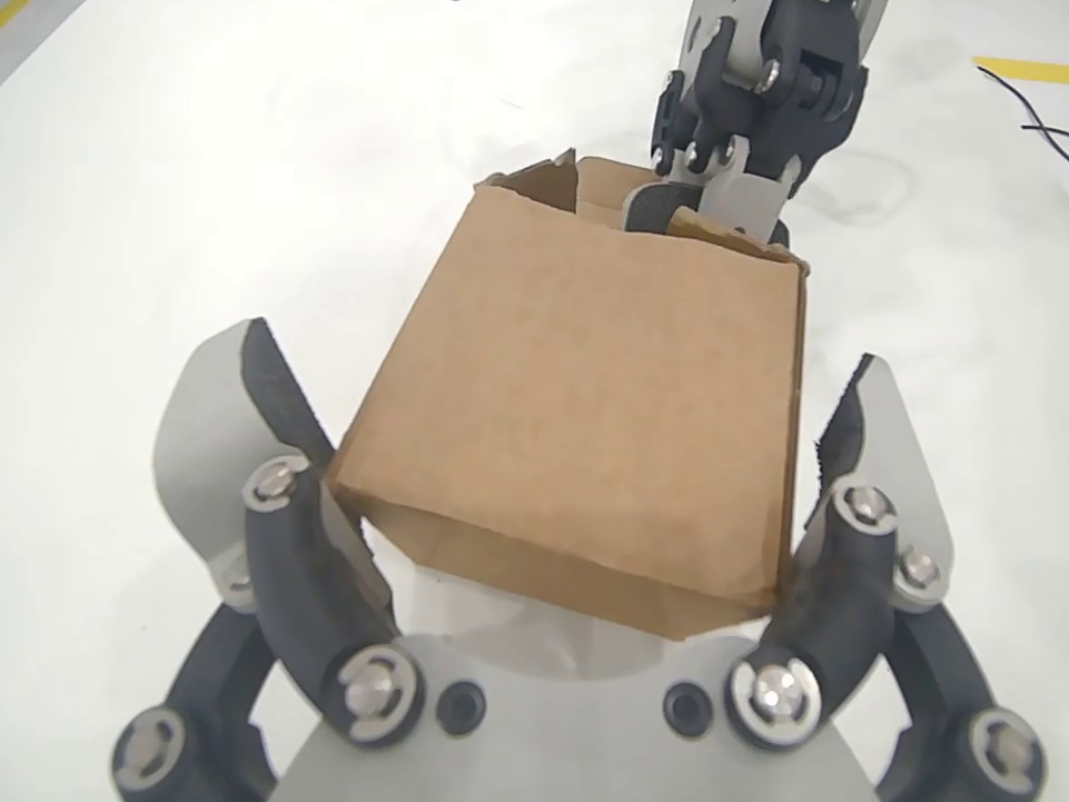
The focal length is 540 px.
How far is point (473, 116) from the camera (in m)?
0.28
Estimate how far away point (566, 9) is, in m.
0.34
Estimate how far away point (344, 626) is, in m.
0.07
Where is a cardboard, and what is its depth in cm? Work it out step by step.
Position in the image: (576, 421)
Edges: (401, 329), (794, 444)
Apparent size = √((794 - 401)² + (444 - 329)²) = 409 px
Physical size ≈ 8.2 cm
Depth = focal length · physical size / apparent size = 540 · 8.2 / 409 = 10.8 cm
